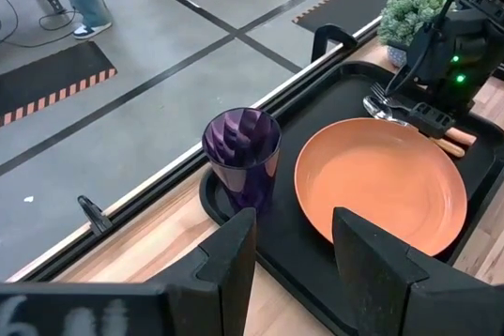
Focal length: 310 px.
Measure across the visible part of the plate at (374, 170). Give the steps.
Real span: about 25.2 cm
Edges: (295, 172), (465, 196)
Span in pixels = sqrt((465 - 295)^2 + (196 - 172)^2) = 172 px
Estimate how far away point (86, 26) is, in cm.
239.5
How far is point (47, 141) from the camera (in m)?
1.740
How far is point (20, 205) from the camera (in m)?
1.496
